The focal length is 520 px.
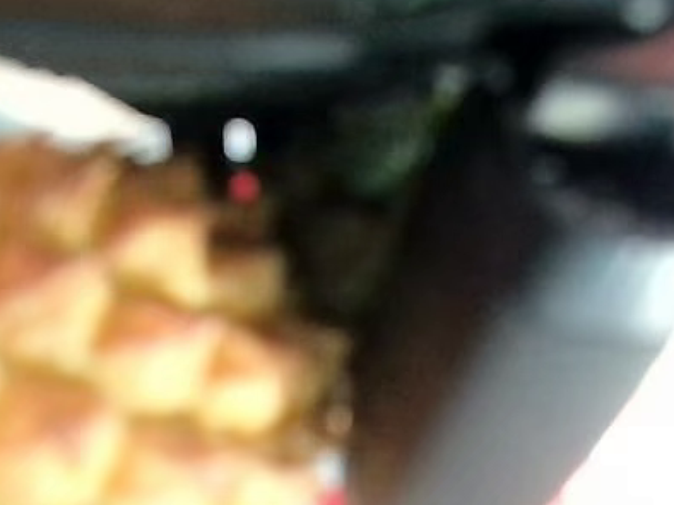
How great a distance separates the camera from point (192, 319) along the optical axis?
0.06 meters

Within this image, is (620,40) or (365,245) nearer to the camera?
(620,40)

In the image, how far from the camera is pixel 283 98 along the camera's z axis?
0.198 feet

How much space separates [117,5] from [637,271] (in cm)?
5.3

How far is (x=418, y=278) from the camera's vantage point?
0.05 m

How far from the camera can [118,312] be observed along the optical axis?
57mm

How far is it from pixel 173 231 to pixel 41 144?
2.2 centimetres

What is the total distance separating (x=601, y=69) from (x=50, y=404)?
2.43 inches

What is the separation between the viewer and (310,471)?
0.07 meters

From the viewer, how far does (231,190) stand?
7.2cm

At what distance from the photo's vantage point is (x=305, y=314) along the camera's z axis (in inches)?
2.85

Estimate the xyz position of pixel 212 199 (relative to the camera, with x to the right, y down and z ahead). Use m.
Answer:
(-0.017, -0.007, 0.069)

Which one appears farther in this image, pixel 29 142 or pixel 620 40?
pixel 29 142

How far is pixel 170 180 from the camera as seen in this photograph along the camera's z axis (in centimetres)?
6.6

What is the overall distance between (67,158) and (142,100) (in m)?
0.01

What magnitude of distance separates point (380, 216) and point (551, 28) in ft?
0.10

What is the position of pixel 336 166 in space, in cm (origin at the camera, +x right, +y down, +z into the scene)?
(0.0, -1.2, 7.4)

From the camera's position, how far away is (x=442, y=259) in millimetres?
51

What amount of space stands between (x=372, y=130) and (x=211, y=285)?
0.03 meters

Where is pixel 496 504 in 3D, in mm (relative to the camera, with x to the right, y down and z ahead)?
(19, 29, 60)
